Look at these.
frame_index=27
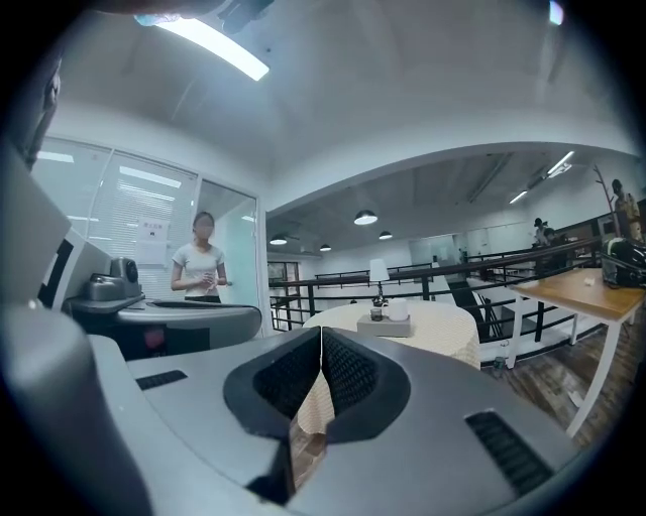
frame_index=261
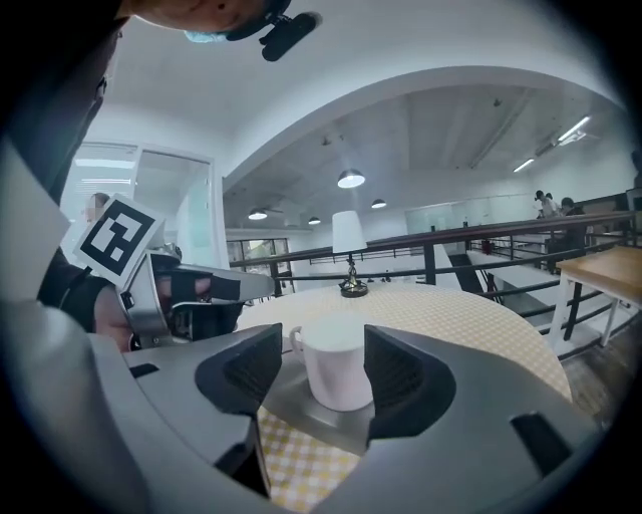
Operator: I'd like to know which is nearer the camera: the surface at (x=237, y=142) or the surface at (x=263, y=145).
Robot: the surface at (x=263, y=145)
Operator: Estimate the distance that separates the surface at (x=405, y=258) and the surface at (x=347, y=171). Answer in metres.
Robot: 4.09 m
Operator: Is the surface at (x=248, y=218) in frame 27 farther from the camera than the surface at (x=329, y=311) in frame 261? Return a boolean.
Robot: true
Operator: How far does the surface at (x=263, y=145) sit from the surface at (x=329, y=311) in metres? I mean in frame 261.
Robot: 1.64 m
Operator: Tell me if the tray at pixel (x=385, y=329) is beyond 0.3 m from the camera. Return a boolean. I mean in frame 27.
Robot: true
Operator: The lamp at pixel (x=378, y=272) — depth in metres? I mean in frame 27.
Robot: 1.14 m
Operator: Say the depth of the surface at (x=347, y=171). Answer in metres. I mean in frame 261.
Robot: 2.38 m
